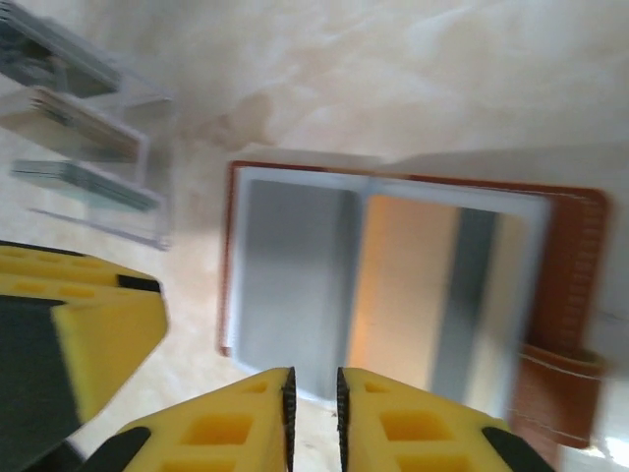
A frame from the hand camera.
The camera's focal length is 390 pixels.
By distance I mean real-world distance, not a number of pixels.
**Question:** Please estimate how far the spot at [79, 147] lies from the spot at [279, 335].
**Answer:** 14.5 centimetres

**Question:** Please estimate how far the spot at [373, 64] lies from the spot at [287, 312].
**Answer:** 10.6 centimetres

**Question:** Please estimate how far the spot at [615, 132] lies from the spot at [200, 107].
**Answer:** 18.8 centimetres

